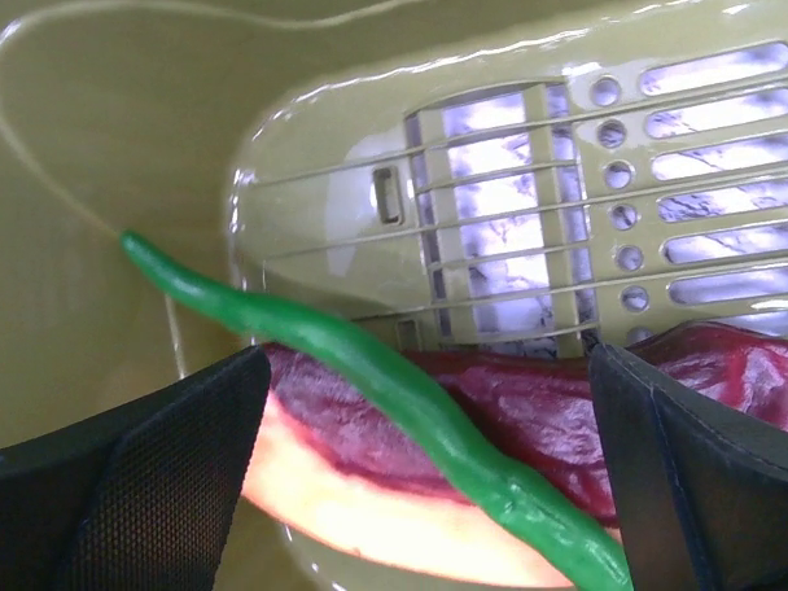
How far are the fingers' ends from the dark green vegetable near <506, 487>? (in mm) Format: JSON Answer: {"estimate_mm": 61}
